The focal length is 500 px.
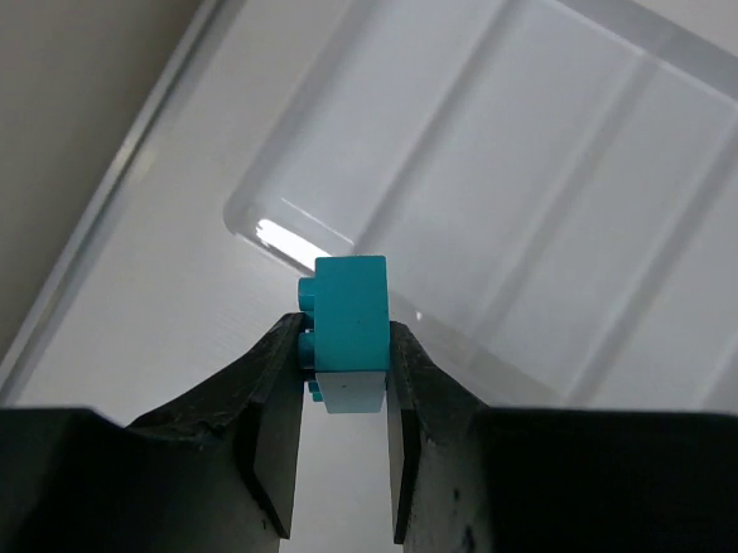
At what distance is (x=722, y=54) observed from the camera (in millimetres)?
342

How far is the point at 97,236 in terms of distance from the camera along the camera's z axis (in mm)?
377

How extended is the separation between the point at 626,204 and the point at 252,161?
0.271 metres

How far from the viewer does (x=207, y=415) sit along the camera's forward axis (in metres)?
0.077

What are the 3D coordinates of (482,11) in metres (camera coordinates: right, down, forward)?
(0.083, -0.194, 0.360)

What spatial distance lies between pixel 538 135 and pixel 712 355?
0.197 m

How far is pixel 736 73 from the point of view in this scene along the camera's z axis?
13.43 inches

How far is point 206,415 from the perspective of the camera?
0.077 meters

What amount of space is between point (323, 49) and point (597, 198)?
0.745 feet

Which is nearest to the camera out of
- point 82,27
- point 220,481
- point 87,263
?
point 220,481

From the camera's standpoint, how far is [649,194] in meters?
0.348

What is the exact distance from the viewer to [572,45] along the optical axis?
35.5cm

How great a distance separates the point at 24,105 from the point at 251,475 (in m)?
0.349

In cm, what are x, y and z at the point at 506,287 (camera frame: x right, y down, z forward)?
(9.7, 0.8, 35.1)

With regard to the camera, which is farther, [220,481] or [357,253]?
[357,253]

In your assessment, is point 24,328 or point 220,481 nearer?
point 220,481

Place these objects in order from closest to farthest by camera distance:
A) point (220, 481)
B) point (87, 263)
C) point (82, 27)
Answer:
1. point (220, 481)
2. point (82, 27)
3. point (87, 263)

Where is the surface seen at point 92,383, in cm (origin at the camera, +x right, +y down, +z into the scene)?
(-20.8, 8.1, 37.0)

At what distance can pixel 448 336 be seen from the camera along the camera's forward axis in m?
0.352

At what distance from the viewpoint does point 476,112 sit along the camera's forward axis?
1.173 feet

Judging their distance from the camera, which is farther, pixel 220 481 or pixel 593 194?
pixel 593 194

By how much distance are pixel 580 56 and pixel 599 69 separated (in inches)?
0.66

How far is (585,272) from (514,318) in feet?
0.196
